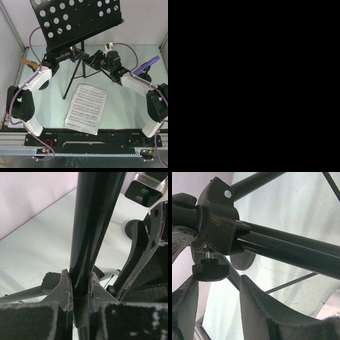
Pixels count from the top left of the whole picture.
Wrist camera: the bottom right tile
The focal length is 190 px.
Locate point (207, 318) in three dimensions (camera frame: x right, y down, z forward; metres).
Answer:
(-0.177, 0.228, 0.675)

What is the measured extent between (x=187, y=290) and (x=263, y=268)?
0.374 m

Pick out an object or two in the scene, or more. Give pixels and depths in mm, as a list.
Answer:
- clamp knob [210, 270]: 131 mm
- collar [217, 222]: 119 mm

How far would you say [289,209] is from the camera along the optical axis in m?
0.428

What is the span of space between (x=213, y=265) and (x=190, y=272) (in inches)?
24.48

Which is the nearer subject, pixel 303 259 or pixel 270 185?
pixel 303 259

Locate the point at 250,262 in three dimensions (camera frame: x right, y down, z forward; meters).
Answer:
(-0.017, 0.016, 0.505)

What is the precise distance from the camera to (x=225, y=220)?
12.1 centimetres

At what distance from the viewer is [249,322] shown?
0.099 m

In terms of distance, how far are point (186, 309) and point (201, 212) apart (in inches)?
2.59

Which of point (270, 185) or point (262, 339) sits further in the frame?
point (270, 185)

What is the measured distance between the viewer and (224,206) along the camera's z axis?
5.19 inches

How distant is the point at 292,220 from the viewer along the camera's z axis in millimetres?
417

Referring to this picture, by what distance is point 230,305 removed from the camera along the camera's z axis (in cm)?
56.3

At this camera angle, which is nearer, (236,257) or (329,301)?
(329,301)

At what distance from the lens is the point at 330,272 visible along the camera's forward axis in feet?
0.412

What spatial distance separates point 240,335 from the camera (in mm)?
507

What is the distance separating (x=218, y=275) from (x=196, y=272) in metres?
0.016
